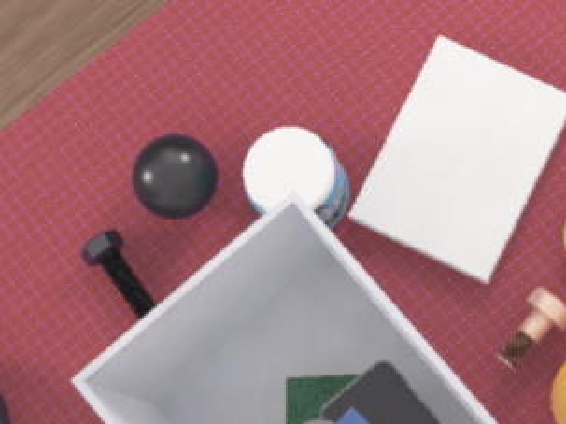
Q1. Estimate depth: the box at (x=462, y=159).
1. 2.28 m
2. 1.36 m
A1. 2.

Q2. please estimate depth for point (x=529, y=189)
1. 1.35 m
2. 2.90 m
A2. 1.

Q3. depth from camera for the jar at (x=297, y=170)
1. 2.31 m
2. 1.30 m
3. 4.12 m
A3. 2.

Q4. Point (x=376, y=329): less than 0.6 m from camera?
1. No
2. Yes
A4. 1.

